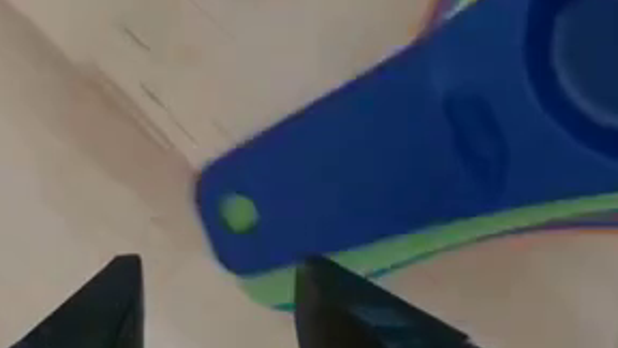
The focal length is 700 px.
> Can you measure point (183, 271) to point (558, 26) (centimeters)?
About 13 cm, straight-line.
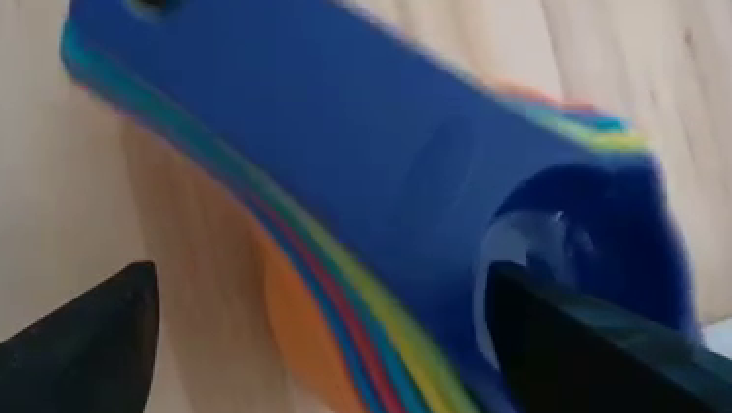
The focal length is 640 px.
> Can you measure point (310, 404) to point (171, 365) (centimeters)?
About 4 cm, straight-line.
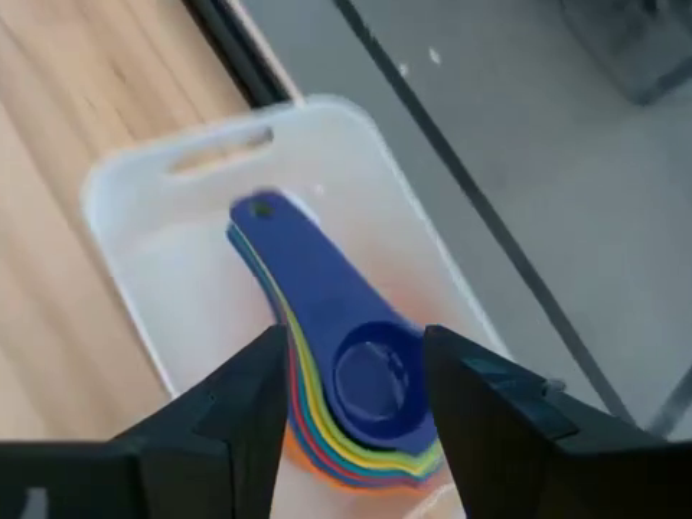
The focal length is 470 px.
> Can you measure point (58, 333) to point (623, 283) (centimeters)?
About 200 cm, straight-line.
